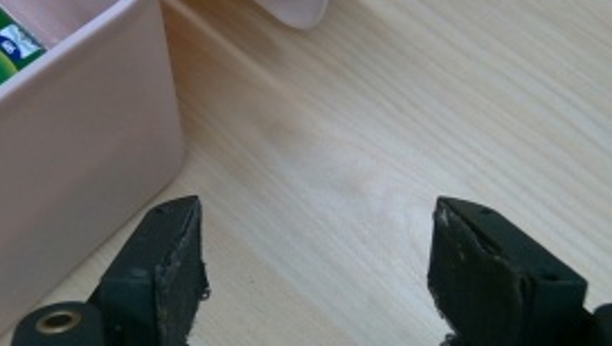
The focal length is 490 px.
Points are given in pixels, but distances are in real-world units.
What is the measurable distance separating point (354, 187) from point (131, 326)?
0.18m

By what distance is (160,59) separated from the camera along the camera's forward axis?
0.15m

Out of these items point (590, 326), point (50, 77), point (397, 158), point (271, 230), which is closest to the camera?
point (590, 326)

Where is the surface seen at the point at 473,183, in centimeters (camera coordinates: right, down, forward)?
(8.5, 0.6, 25.6)

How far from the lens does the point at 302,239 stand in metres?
0.23

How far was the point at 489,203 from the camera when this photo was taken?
0.25 metres

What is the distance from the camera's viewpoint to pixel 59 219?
165 mm

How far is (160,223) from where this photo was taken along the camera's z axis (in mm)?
89

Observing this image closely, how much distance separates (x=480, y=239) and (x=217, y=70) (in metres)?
0.20

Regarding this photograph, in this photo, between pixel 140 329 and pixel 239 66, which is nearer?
pixel 140 329

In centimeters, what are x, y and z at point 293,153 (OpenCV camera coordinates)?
(-0.7, -0.9, 24.9)

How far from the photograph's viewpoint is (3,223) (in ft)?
0.45

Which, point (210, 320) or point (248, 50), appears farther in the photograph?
point (248, 50)

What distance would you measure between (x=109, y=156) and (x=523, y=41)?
24.5cm

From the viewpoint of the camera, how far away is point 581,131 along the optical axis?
27.8cm

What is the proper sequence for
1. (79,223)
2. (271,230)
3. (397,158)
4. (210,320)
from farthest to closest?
1. (397,158)
2. (271,230)
3. (210,320)
4. (79,223)

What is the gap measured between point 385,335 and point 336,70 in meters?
0.14

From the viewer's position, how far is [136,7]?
12.3 cm

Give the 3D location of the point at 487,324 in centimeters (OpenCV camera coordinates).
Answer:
(3.0, 2.5, 8.2)

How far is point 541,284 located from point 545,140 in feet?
0.74

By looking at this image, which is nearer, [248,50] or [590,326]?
[590,326]

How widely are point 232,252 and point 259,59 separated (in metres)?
0.11

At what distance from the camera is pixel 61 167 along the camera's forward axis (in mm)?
143
